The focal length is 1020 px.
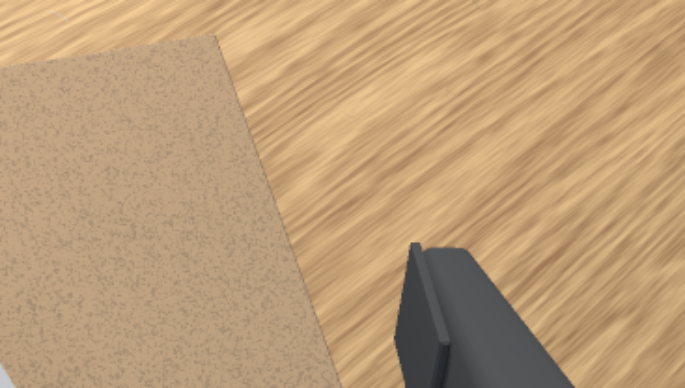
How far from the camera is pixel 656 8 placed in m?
0.425

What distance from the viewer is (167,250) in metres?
0.279

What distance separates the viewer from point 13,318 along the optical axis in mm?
256

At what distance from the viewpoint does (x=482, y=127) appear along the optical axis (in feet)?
1.214
